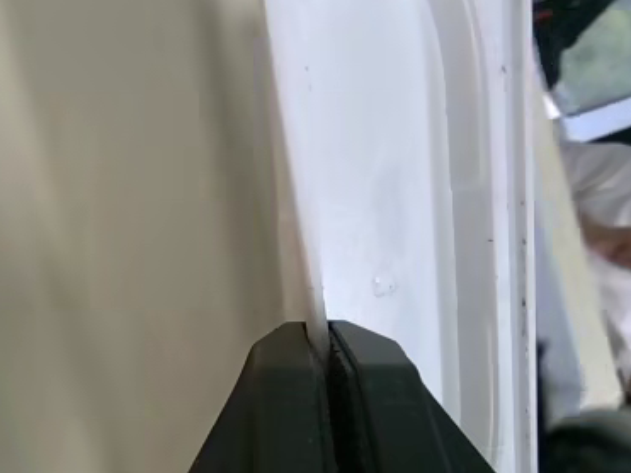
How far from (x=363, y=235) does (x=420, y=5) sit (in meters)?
0.06

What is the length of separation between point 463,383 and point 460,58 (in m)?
0.09

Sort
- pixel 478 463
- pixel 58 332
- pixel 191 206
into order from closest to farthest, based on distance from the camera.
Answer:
pixel 478 463
pixel 58 332
pixel 191 206

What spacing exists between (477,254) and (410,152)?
0.04 m

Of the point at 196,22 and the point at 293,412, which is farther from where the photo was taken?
the point at 196,22

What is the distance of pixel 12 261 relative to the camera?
0.13 meters

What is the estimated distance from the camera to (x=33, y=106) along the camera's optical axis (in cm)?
14.7

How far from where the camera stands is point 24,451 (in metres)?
0.12

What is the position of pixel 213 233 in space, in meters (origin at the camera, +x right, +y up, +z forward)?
(-0.029, 0.001, 0.189)

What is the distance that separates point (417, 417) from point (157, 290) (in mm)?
107

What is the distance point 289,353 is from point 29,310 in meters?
0.08

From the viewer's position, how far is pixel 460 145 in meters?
0.19

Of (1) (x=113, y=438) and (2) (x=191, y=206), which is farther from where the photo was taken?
(2) (x=191, y=206)

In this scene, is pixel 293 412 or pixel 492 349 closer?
pixel 293 412

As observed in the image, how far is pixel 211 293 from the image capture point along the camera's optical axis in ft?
0.60

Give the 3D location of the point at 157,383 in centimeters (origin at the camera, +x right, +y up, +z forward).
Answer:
(-3.8, -3.6, 15.8)

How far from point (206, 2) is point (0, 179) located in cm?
10.8

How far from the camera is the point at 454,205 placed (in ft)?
0.61

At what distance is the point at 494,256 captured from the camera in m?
0.19

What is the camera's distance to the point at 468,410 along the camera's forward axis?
7.27 inches

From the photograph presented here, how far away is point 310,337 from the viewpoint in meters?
0.09

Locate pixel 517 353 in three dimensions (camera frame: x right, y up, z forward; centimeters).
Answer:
(5.9, -3.5, 20.1)

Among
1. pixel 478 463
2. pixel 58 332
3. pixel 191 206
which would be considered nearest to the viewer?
pixel 478 463
